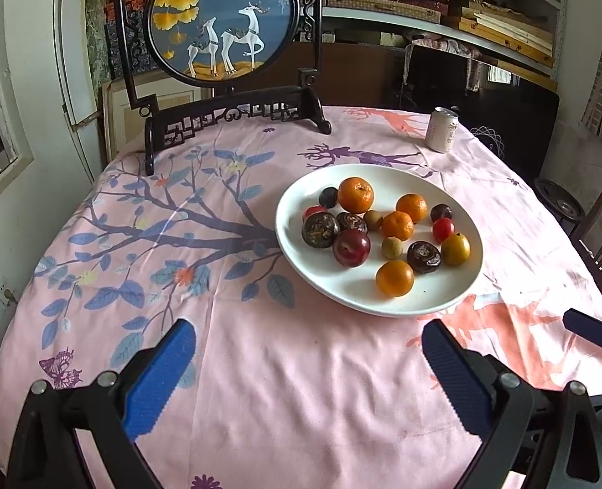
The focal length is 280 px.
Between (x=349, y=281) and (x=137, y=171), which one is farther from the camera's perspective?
(x=137, y=171)

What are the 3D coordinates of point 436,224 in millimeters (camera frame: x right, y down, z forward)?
(168, -25, 320)

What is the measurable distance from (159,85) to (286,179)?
43.62 inches

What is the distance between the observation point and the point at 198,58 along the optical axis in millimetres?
416

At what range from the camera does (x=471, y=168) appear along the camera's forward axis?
0.466 metres

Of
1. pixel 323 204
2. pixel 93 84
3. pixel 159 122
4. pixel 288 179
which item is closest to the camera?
pixel 323 204

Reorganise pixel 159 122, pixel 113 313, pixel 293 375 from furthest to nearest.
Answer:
1. pixel 159 122
2. pixel 113 313
3. pixel 293 375

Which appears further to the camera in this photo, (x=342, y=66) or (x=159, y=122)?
(x=342, y=66)

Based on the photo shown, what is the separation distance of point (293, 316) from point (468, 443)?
0.210 metres

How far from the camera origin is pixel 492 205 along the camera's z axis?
15.52 inches

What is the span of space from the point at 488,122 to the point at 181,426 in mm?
1613

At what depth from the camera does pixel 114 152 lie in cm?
120.8

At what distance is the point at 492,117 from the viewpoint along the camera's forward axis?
109.3 centimetres

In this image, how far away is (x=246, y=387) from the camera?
0.696 ft

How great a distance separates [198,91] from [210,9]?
2.735 feet

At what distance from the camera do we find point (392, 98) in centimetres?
111.1

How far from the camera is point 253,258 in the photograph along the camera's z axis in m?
0.315

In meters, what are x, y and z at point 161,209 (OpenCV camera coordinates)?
(-0.209, -0.052, 0.382)

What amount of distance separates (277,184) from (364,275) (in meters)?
0.200

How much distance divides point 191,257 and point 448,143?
0.534 metres

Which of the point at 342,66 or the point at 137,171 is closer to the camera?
the point at 137,171

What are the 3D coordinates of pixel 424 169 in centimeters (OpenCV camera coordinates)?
(22.3, -13.5, 46.0)

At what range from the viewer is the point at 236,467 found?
0.161 m
